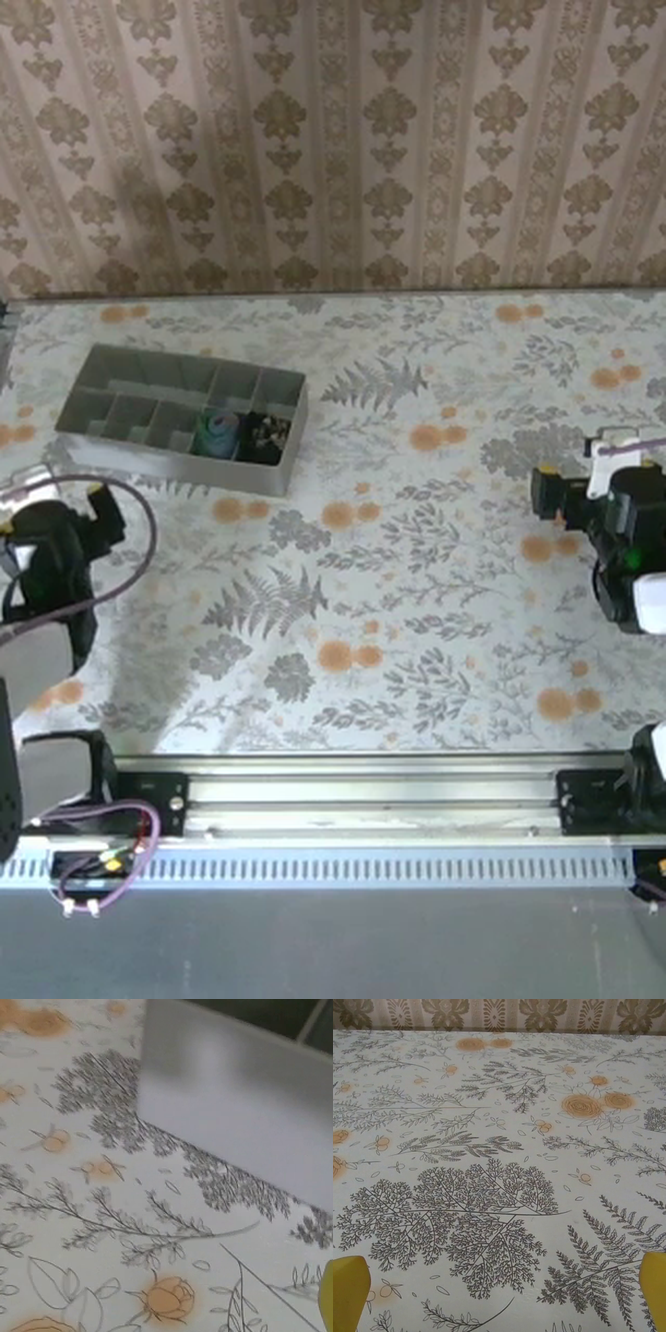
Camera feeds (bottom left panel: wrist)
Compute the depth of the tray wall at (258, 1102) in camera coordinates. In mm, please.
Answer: Roughly 180 mm.
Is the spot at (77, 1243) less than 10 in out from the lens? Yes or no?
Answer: Yes
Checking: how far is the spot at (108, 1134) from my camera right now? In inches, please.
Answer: Maybe 8.7 in.
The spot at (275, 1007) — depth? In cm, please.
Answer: The depth is 22.3 cm.
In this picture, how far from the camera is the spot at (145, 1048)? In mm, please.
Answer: Roughly 187 mm from the viewpoint.
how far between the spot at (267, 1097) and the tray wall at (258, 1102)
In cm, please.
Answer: Roughly 0.5 cm in a straight line.
